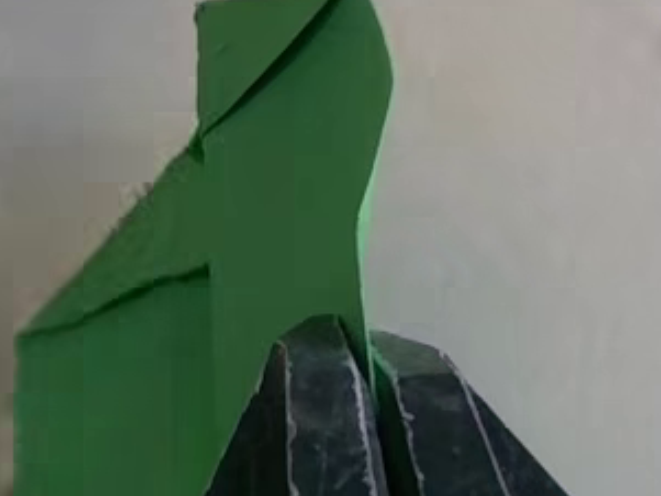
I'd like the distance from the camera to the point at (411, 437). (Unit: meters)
0.07 m
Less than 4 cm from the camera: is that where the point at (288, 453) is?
No
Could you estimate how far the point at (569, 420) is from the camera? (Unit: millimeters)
170 mm
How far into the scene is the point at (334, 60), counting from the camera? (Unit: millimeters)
129 mm
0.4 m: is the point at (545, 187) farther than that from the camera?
No
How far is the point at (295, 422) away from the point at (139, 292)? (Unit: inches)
4 in
